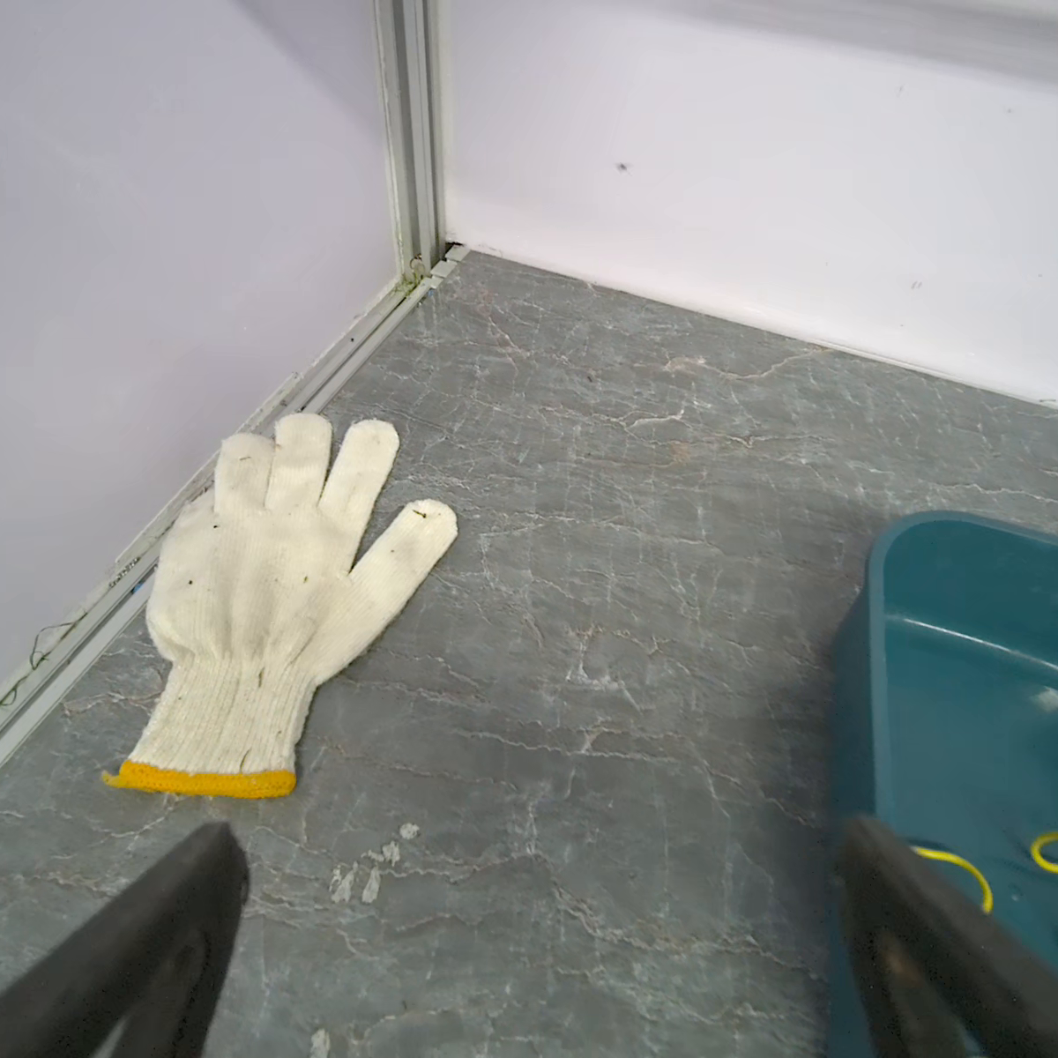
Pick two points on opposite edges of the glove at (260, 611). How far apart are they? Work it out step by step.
Real size ≈ 21.2 cm
Edges: (146, 789), (382, 422)
Size in pixels = √((382 − 146)² + (789 − 422)²) = 436 px
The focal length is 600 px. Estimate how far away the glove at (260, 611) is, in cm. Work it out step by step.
Depth = focal length × real size / size in pixels = 600 × 21.2 / 436 = 29.2 cm
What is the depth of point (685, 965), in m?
0.211
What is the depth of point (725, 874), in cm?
22.9
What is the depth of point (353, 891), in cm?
22.2
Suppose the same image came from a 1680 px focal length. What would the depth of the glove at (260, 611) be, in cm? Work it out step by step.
Depth = focal length × real size / size in pixels = 1680 × 21.2 / 436 = 81.7 cm
